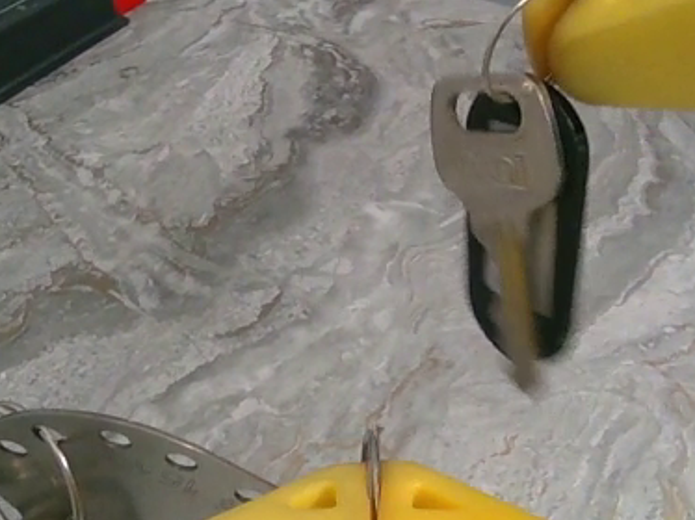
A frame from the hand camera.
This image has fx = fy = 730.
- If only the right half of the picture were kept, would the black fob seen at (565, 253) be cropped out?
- No.
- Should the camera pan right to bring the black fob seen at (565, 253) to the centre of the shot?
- Yes.
